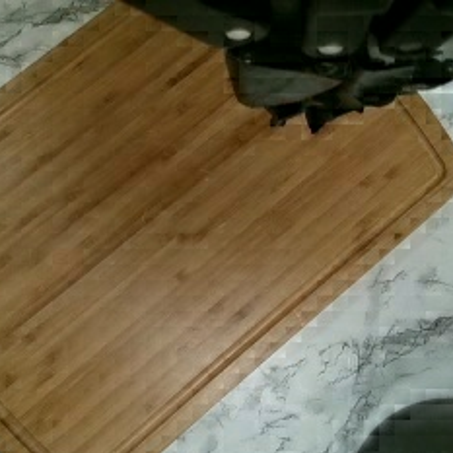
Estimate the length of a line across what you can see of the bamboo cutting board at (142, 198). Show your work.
Physical size ~ 29.4 cm
Edges: (30, 68), (273, 349)
Size in pixels = sqrt((273 - 30)**2 + (349 - 68)**2) = 371 px
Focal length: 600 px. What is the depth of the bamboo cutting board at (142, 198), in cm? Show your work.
Distance = focal length * physical size / size in pixels = 600 * 29.4 / 371 = 47.5 cm
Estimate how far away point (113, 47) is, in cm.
48.7
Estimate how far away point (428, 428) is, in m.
0.399
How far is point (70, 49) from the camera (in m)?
0.488
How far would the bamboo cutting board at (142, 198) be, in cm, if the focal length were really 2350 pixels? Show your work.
Distance = focal length * physical size / size in pixels = 2350 * 29.4 / 371 = 186.2 cm
